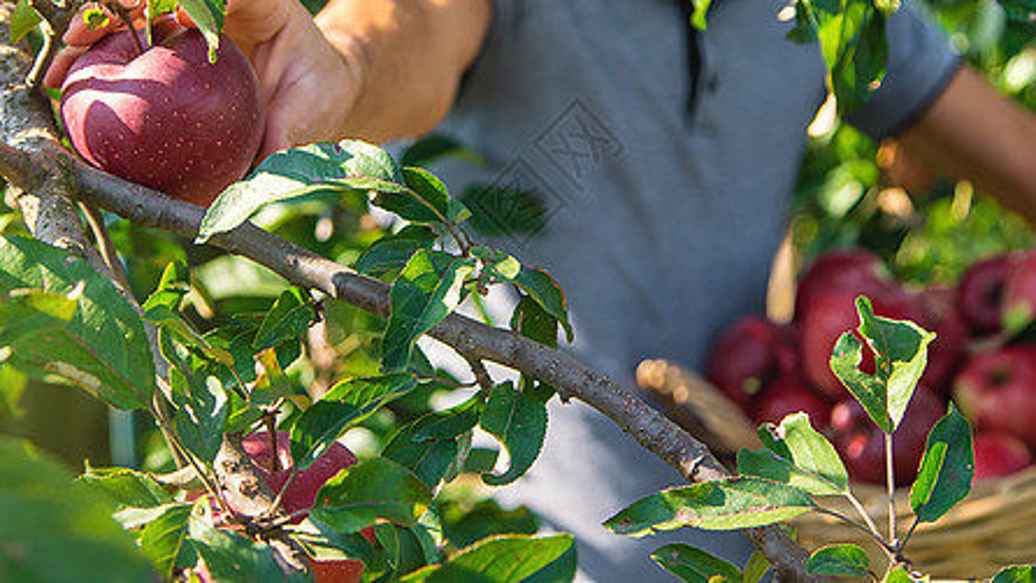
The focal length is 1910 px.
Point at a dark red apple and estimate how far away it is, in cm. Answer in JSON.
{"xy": [166, 112], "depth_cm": 73.9}
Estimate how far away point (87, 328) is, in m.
0.61
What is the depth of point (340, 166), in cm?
66.5
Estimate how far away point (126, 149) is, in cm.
74.2
